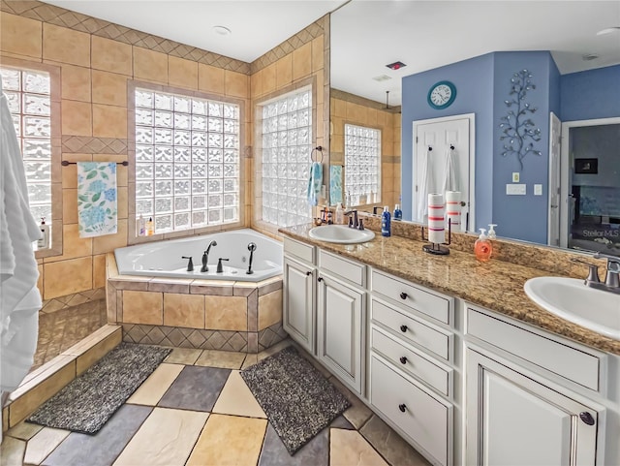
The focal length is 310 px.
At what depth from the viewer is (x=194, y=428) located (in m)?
1.57

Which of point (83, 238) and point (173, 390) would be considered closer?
point (173, 390)

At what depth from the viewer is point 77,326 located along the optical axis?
7.75 feet

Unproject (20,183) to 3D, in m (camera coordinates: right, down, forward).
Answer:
(-0.95, -0.16, 1.04)

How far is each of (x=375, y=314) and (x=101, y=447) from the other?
4.63ft

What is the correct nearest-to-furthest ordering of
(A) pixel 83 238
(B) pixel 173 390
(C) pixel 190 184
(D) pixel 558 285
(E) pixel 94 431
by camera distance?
1. (D) pixel 558 285
2. (E) pixel 94 431
3. (B) pixel 173 390
4. (A) pixel 83 238
5. (C) pixel 190 184

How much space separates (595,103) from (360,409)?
1732 millimetres

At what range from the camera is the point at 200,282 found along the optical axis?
2.25 meters

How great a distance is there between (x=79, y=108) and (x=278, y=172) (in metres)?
1.83

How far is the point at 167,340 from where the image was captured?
2301mm

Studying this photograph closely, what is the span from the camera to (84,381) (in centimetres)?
187

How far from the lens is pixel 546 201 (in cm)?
133

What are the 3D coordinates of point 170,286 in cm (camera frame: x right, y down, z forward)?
(-100, 38, 225)

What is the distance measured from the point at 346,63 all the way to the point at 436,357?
2.17 m

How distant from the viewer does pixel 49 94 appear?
2545 millimetres

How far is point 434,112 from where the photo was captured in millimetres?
1749

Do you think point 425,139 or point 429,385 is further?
point 425,139

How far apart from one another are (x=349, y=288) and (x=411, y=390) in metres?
0.55

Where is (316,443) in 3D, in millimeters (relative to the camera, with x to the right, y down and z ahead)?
(30, 997, 1489)

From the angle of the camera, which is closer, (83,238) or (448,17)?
(448,17)

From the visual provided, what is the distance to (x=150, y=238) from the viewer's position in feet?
10.3

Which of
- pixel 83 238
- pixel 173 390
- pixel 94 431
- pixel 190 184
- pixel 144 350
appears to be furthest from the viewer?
pixel 190 184

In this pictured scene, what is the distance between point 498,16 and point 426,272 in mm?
1286
